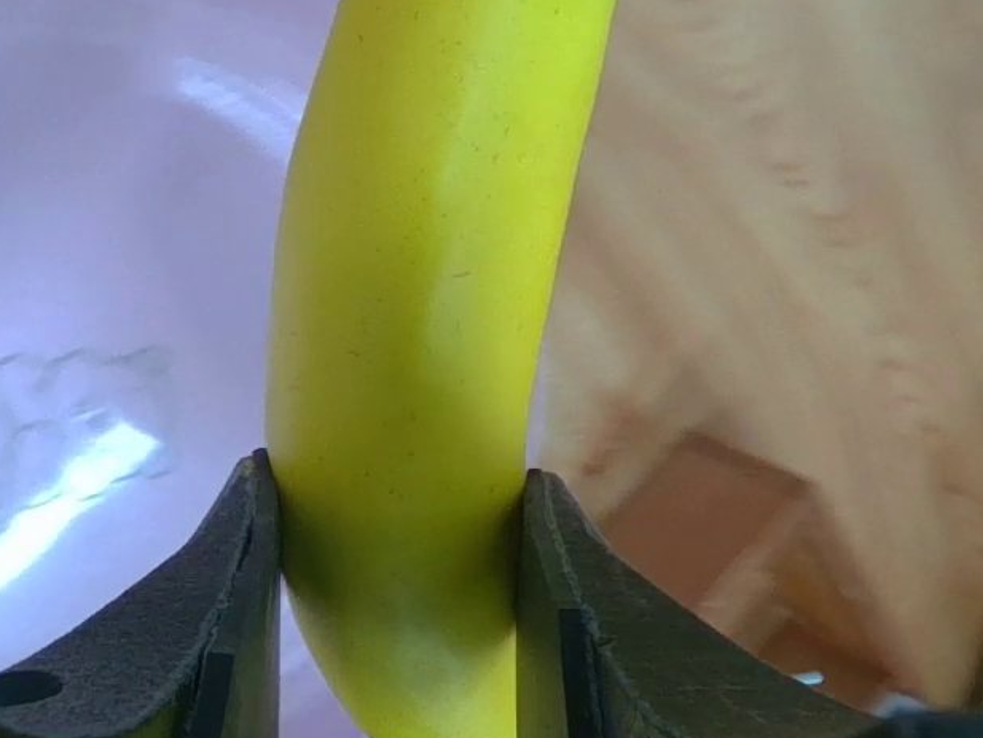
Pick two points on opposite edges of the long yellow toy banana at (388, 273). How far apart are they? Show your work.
Physical size ≈ 3.3 cm
Endpoints: (275, 259), (549, 294)
Size in pixels = √((549 - 275)² + (294 - 259)²) = 276 px
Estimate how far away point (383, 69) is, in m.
0.113
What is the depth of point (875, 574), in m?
0.377
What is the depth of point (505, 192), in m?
0.115
